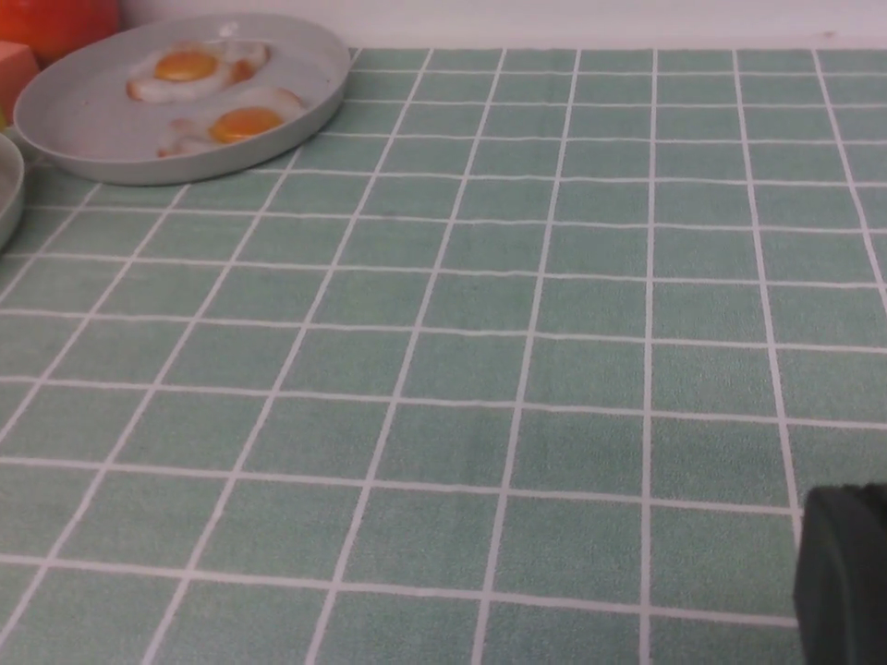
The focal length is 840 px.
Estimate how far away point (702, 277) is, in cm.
36.8
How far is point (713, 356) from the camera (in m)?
0.331
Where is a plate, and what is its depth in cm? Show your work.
Pixel: (83, 123)
Edges: (15, 126), (347, 75)
Apparent span = sqrt((347 - 15)^2 + (126 - 75)^2) = 336 px
Actual span: about 18.4 cm
Depth = focal length * actual span / apparent span = 840 * 18.4 / 336 = 46.0 cm
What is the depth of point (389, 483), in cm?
29.4
